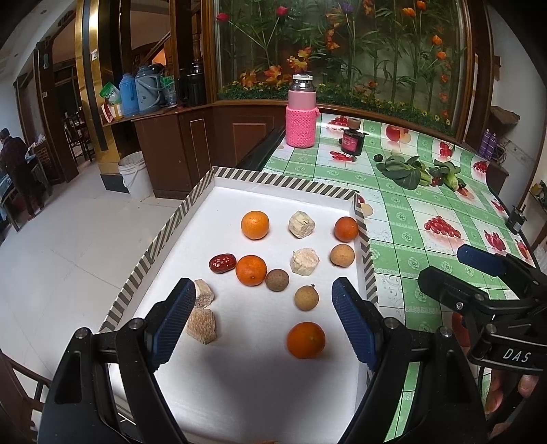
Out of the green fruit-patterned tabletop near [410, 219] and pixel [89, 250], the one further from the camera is pixel [89, 250].
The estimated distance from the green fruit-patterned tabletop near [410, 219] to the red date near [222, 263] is 31 centimeters.
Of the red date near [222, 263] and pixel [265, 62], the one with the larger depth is pixel [265, 62].
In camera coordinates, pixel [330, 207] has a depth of 31 centimeters.
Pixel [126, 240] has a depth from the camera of 128 centimeters.
